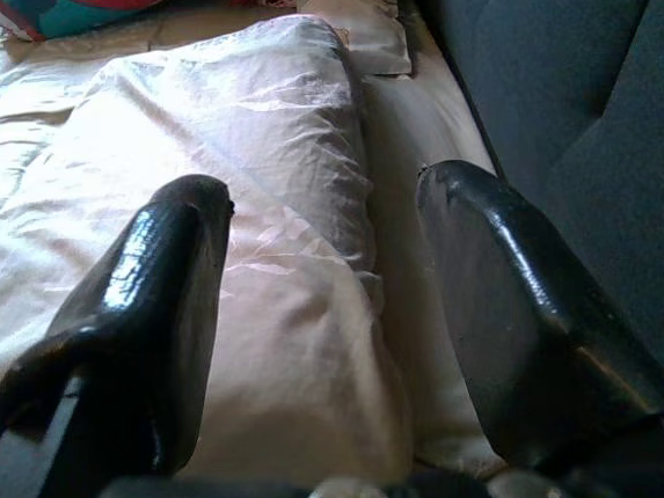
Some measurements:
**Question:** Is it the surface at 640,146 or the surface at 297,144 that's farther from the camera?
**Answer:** surface at 297,144

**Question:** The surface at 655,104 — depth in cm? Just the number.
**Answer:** 26.7

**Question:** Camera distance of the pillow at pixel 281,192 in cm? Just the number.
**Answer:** 37.9

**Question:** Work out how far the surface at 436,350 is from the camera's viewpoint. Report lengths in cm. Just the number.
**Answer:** 41.5

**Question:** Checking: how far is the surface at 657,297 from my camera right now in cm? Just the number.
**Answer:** 28.0

